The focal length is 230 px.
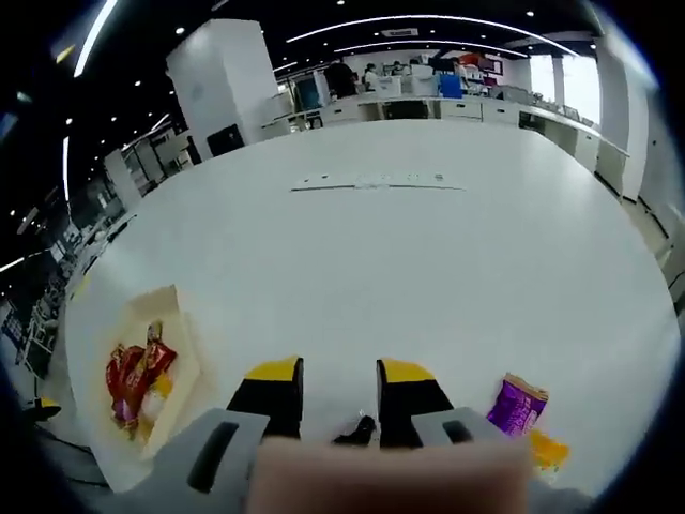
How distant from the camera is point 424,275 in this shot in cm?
19.2

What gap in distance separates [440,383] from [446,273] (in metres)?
0.10

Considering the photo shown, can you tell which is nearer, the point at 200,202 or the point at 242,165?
the point at 200,202

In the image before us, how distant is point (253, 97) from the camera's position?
2.24 metres

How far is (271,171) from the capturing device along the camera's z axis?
51.8cm

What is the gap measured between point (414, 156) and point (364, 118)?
204.9 cm

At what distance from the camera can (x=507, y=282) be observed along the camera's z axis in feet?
0.53

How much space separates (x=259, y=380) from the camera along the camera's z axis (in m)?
0.08

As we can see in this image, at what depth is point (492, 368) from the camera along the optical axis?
0.384 feet

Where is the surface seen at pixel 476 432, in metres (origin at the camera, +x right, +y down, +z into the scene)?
(0.046, 0.057, 0.049)

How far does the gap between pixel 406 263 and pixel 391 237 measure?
0.04 metres

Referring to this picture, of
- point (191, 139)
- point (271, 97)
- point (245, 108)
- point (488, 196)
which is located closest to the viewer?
point (488, 196)

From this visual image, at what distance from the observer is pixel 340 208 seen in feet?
1.00

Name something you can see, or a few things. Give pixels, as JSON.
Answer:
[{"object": "purple snack packet", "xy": [516, 405]}]

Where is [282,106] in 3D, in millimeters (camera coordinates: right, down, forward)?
(-648, -1726, 2057)

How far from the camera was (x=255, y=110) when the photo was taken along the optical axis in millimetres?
2339

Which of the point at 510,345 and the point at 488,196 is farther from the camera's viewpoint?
the point at 488,196

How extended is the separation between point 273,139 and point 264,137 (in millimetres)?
2097
